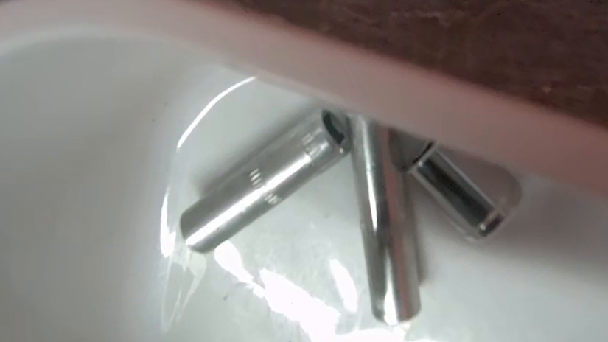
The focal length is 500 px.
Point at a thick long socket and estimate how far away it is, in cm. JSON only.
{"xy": [262, 186], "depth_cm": 12.3}
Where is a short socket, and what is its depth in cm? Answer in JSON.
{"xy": [454, 193], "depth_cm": 11.3}
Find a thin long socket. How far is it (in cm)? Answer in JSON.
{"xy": [389, 231], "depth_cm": 11.7}
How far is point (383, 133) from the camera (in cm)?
11.3
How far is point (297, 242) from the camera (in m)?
0.13
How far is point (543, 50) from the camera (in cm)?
11.1
